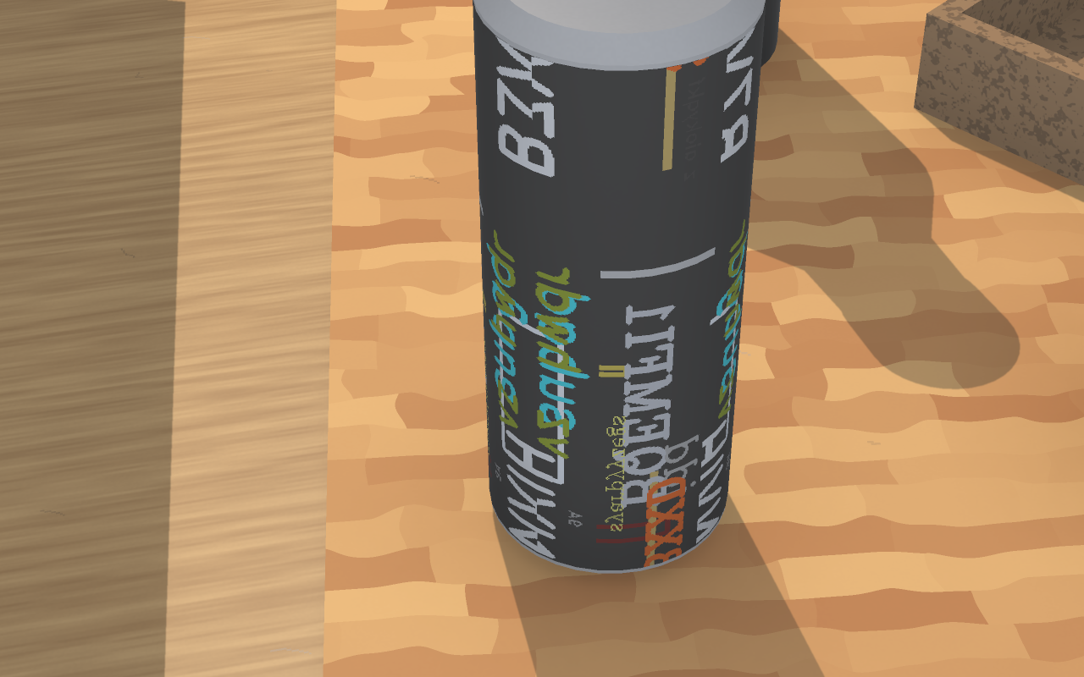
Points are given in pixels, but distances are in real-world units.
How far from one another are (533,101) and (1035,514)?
6.44 inches

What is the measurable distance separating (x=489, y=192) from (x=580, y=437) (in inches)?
2.16

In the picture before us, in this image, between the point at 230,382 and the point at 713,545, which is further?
the point at 230,382

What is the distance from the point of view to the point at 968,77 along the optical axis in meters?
0.534

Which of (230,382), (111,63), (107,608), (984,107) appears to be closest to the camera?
(107,608)

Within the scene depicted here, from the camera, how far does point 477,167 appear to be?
53.2 cm

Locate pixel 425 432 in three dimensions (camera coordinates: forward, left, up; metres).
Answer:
(0.450, 0.027, -0.022)

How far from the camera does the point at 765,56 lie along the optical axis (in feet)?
1.873

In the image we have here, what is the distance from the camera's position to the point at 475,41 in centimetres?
35.1

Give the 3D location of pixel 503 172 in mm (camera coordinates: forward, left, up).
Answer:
(356, 7, 31)

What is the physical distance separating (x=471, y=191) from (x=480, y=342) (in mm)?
64

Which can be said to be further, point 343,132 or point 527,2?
point 343,132

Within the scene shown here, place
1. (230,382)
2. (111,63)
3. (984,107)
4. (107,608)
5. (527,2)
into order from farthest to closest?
(111,63) → (984,107) → (230,382) → (107,608) → (527,2)

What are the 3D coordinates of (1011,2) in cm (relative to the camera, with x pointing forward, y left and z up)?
(55.4, -13.5, 9.7)

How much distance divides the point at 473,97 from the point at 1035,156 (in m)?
0.160

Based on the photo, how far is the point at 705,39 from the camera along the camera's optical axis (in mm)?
332

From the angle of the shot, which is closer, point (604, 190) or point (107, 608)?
point (604, 190)

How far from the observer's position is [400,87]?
0.564 metres

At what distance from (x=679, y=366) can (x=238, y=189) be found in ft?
0.628

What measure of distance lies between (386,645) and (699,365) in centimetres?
8.9

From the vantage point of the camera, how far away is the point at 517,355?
1.251 ft

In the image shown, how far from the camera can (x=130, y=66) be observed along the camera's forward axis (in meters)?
0.575

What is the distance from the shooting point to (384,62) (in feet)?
1.886
